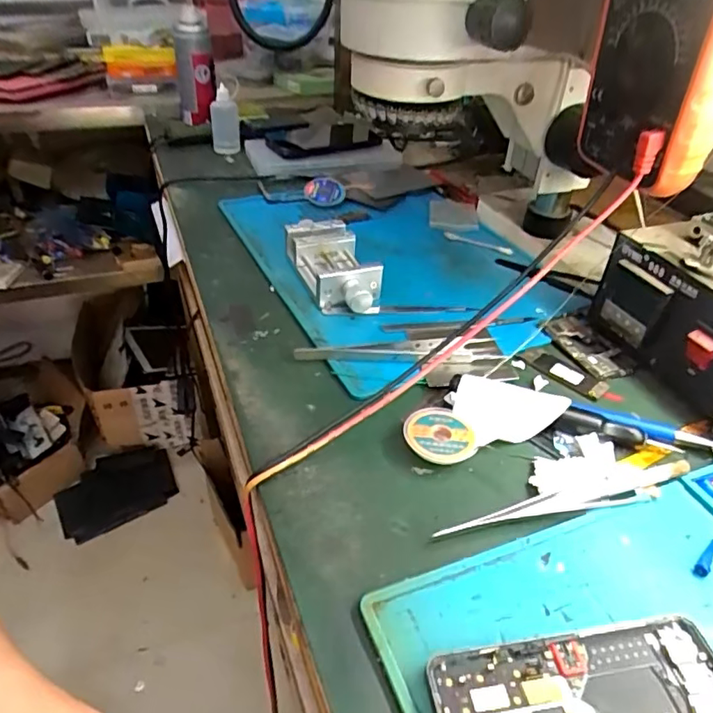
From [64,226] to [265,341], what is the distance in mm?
767

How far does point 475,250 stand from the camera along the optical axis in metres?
0.557

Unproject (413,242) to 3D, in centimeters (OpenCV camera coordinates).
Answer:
(5.8, -11.6, 56.3)

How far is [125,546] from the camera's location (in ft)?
3.772

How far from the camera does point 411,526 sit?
30.3 centimetres

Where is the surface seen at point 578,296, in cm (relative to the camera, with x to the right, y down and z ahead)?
(19.4, -5.2, 48.3)

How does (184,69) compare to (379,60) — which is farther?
(184,69)

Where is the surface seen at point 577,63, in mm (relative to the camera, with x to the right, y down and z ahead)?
(170, -225, 427)

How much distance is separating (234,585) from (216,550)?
0.095 metres

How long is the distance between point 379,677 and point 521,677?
60 mm

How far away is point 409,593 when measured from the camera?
0.881ft

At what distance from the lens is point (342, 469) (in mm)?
330

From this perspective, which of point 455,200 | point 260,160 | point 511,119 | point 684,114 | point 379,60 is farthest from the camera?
point 260,160

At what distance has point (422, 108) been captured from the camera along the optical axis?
408mm

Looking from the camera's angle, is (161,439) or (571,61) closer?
(571,61)

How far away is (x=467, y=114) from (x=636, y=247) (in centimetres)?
53.7

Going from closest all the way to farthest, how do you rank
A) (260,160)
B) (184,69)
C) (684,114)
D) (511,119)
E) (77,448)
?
(684,114), (511,119), (260,160), (184,69), (77,448)

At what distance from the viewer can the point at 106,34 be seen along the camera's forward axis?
0.842 meters

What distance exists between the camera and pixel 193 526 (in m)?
1.179

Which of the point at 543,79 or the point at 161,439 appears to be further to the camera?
the point at 161,439

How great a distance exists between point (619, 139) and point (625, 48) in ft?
0.164

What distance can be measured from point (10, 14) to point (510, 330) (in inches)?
42.88

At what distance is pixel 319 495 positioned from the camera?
12.41 inches
